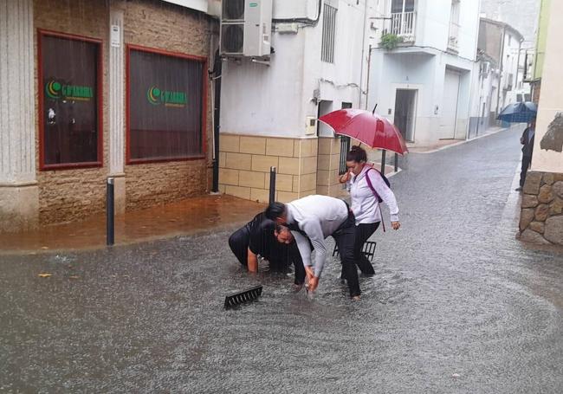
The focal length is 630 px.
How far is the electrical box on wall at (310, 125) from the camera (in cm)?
1253.9
